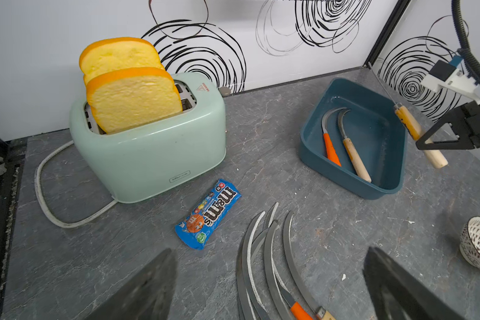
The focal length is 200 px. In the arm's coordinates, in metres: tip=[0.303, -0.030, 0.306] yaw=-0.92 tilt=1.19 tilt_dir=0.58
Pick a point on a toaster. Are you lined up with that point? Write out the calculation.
Toaster: pixel (146, 159)
Going straight down, the gripper lands at: (238, 307)
Offset right in the picture ≈ -0.162 m
Offset up in the picture ≈ 0.161 m
Picture right, in the arm's axes = (cos(yaw), sin(yaw)) = (cos(-0.92), sin(-0.92)) = (0.606, -0.796)
Picture up, in the arm's axes = (-sin(yaw), cos(yaw)) = (0.796, 0.606)
Move = offset right × picture right + offset up × picture up = -0.162 × (0.606, -0.796) + 0.161 × (0.796, 0.606) = (0.030, 0.227) m
Target = tip + move = (0.303, -0.030) + (0.030, 0.227) = (0.333, 0.197) m
Length of the move = √(0.030² + 0.227²) = 0.229 m
Lined up (within 0.02 m)? 0.229 ≥ 0.02, so no
